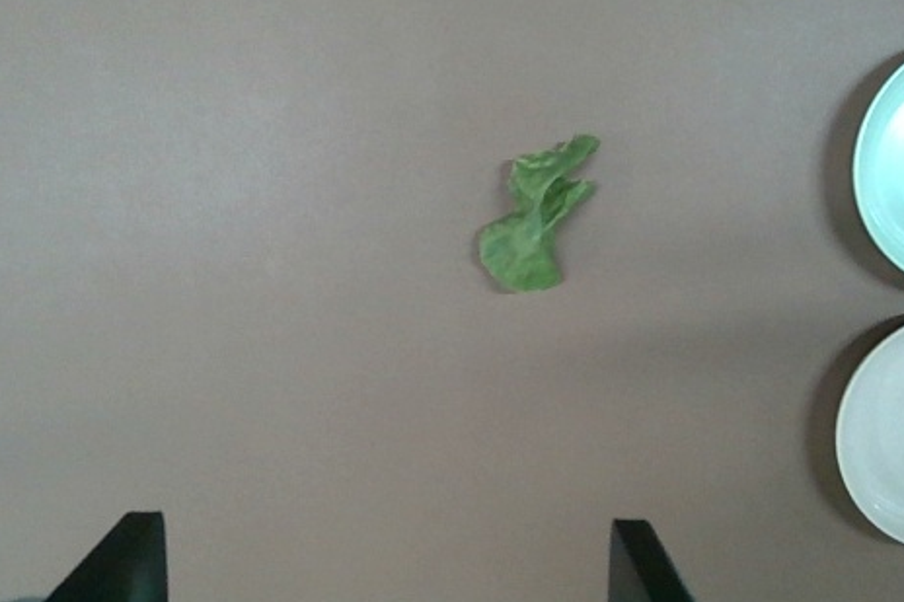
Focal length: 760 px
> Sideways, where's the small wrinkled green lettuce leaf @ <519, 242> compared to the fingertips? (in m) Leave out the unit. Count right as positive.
+0.072
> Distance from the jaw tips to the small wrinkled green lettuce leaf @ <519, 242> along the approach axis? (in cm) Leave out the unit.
41.3
